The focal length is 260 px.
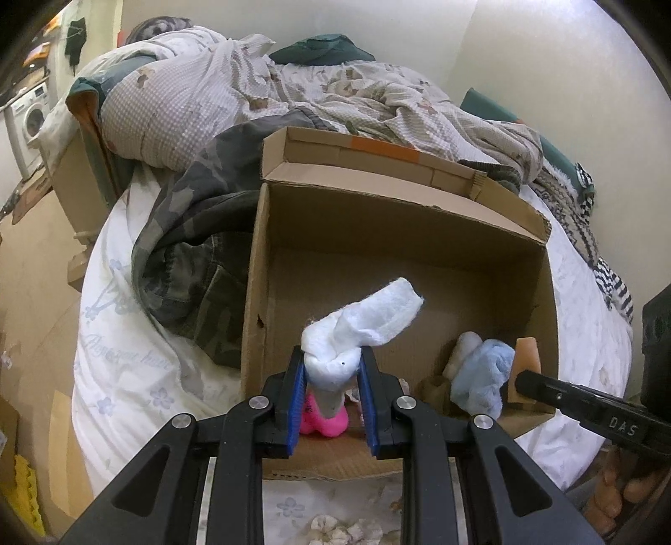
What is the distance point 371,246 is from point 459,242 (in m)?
0.087

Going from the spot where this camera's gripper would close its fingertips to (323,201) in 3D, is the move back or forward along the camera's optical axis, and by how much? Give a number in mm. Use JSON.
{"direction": "forward", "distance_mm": 46}

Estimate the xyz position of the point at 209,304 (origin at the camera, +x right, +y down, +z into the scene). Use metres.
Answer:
(-0.110, 0.017, 0.210)

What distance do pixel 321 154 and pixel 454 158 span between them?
0.255m

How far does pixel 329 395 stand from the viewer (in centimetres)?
11.2

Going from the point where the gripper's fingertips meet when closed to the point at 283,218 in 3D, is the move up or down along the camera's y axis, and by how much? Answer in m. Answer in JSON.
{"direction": "up", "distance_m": 0.088}

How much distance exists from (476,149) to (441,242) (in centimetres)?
62.5

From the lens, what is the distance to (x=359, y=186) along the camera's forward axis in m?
0.183

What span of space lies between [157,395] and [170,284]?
0.349 feet

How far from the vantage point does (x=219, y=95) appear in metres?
0.330

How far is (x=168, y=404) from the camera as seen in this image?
7.08 inches

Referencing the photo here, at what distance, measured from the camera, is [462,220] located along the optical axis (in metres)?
0.188

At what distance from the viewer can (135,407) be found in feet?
0.549

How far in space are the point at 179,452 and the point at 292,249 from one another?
0.727 feet

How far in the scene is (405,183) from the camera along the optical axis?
0.908ft

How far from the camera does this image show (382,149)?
0.311 meters

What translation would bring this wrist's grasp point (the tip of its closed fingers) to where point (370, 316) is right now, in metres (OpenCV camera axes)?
(0.017, -0.021, -0.015)

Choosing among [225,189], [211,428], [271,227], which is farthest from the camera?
[225,189]

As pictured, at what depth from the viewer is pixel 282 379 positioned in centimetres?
9.4

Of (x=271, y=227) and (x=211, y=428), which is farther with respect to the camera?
(x=271, y=227)

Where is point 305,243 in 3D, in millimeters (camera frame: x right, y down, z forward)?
(-26, -40, 244)

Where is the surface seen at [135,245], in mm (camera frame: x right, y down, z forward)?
(-208, -42, 212)

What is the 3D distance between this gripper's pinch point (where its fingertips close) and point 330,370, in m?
0.031

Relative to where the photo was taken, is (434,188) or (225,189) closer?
(225,189)

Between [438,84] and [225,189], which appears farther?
[438,84]

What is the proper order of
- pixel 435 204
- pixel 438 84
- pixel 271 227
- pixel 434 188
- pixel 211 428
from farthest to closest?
pixel 438 84
pixel 434 188
pixel 271 227
pixel 435 204
pixel 211 428

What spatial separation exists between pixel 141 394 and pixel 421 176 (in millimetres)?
432
